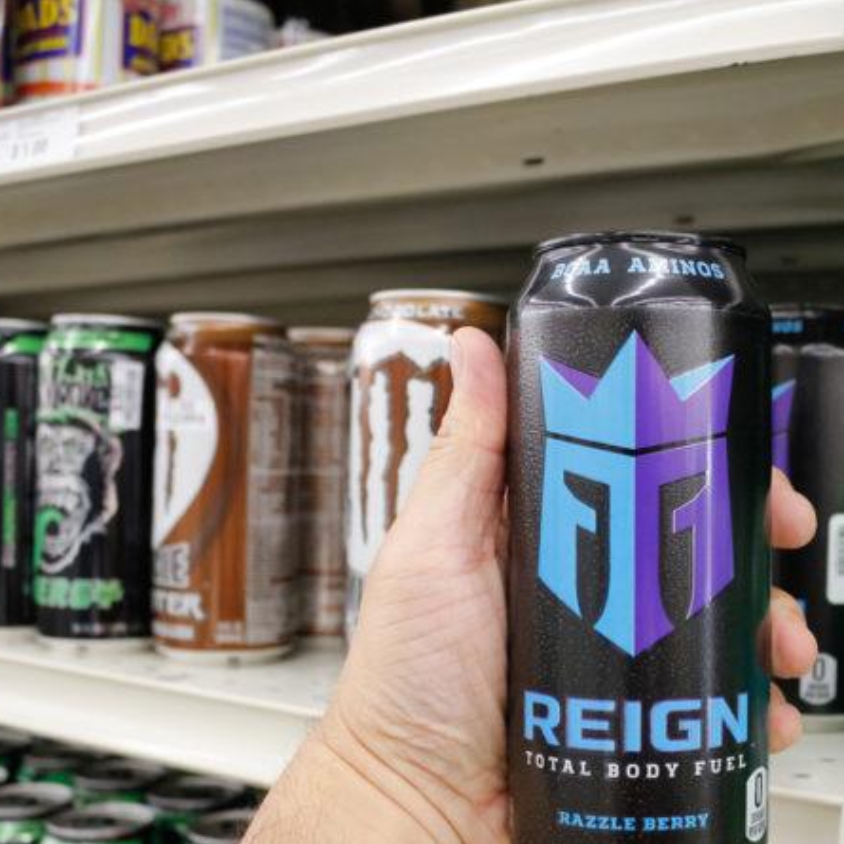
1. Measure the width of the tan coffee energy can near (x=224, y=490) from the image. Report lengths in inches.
2 inches
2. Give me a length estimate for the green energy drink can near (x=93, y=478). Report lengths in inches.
6 inches
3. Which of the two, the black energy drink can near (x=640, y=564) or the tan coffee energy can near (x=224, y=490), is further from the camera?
The tan coffee energy can
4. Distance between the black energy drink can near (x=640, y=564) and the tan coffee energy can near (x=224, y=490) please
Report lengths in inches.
11 inches
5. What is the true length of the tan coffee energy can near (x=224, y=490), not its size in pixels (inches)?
6 inches
